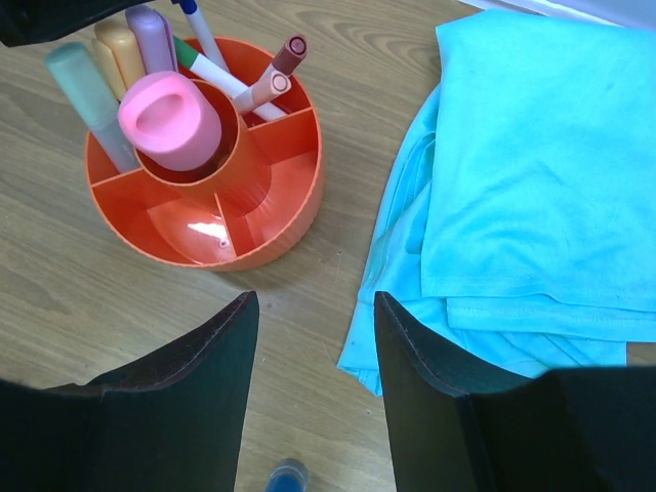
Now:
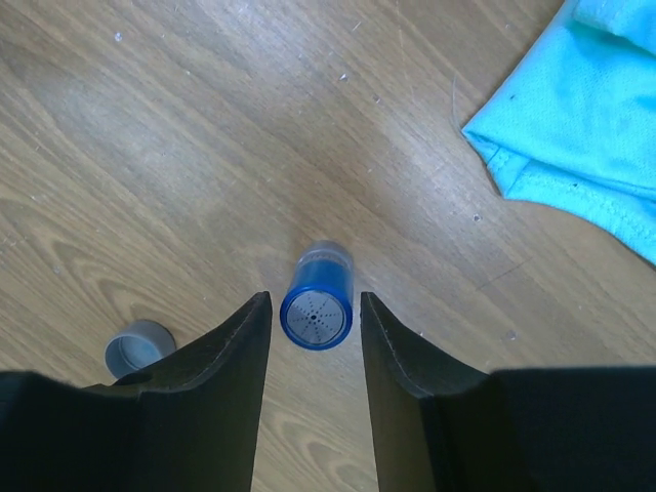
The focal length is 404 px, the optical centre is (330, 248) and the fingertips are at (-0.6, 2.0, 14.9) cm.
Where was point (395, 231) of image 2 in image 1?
[323, 438]
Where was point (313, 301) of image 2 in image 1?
out of view
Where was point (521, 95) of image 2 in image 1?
[357, 340]
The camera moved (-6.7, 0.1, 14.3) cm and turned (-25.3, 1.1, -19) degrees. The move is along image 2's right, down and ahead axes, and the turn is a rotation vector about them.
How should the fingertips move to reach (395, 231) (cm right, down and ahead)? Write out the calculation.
In image 1: (323, 438)
Lens distortion: small
Corrected for the turn = (323, 438) rotated by (25.3, -1.1, 19) degrees = (288, 238)
Disparity in x = 288 − 395 = -107 px
Pixels from centre = 288 − 330 = -42 px
Depth = (focal length × move right − pixels from centre × move ahead) ÷ disparity = (404 × (-6.7) − (-42) × 14.3) ÷ (-107) = (-2706.8 − (-600.6)) ÷ (-107) = -2106.2 ÷ (-107) = 19.7 cm
Right of the camera = (x − centre x) × depth ÷ focal length = (395 − 330) × 19.7 ÷ 404 = 3.2 cm
Down from the camera = (y − centre y) × depth ÷ focal length = (231 − 248) × 19.7 ÷ 404 = -0.8 cm
From the fingertips = (right, down, depth) − fingertips = (3.2, -0.8, 19.7) − (-0.6, 2.0, 14.9) = (3.8, -2.8, 4.8) cm
Would the fingertips close on that exact spot? no
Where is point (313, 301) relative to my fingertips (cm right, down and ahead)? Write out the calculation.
In image 1: out of view, so can't triangulate
Estimated depth ≈ 14.7 cm
Right of the camera = (x − centre x) × depth ÷ focal length = (313 − 330) × 14.7 ÷ 404 = -0.6 cm
Down from the camera = (y − centre y) × depth ÷ focal length = (301 − 248) × 14.7 ÷ 404 = 1.9 cm
From the fingertips = (right, down, depth) − fingertips = (-0.6, 1.9, 14.7) − (-0.6, 2.0, 14.9) = (0.0, -0.1, -0.2) cm
Would the fingertips close on that exact spot? yes
